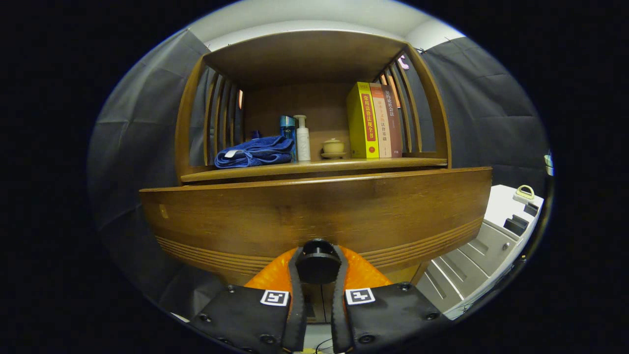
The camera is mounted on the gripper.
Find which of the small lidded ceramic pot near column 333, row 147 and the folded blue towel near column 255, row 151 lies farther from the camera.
small lidded ceramic pot
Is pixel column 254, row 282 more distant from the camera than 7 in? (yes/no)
No.
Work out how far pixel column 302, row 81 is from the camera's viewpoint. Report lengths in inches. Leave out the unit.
20.8
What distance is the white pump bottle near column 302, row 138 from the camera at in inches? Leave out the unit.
21.1
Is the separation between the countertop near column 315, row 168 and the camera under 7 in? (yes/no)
No.
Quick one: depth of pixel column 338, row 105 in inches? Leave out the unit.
22.6
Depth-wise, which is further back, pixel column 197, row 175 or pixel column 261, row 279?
pixel column 197, row 175
